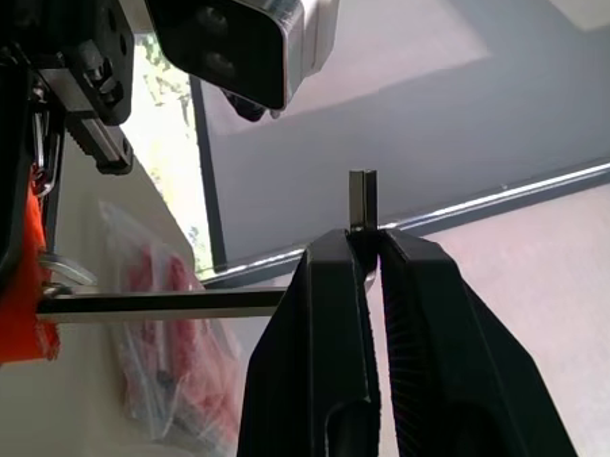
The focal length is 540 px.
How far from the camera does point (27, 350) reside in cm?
10.6

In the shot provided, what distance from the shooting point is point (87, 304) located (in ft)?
0.364

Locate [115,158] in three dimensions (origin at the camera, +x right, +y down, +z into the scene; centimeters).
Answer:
(-6.6, -2.4, 18.4)

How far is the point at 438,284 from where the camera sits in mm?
74

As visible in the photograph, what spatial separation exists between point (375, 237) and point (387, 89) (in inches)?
32.92

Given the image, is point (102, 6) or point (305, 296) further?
point (102, 6)

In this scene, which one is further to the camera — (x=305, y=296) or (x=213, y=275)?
(x=213, y=275)

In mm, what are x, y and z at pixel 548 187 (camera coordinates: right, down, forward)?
(364, -62, 810)

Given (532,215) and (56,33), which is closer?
(56,33)

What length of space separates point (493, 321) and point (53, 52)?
107mm

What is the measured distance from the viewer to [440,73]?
0.893 m

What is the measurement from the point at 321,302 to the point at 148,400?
1.333 feet

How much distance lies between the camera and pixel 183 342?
47.3cm

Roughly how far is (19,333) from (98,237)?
1.350ft

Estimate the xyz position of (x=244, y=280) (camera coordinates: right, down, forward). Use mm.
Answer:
(-94, 81, 828)

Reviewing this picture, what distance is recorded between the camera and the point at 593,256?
0.758m

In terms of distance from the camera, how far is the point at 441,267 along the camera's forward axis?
7.8 cm

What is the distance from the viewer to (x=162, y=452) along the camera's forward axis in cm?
46.6

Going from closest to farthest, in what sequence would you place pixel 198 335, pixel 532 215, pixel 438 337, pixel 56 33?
1. pixel 438 337
2. pixel 56 33
3. pixel 198 335
4. pixel 532 215

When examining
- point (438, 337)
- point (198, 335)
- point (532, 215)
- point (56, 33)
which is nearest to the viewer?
point (438, 337)

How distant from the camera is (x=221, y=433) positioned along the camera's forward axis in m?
0.539

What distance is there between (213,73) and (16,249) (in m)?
0.075
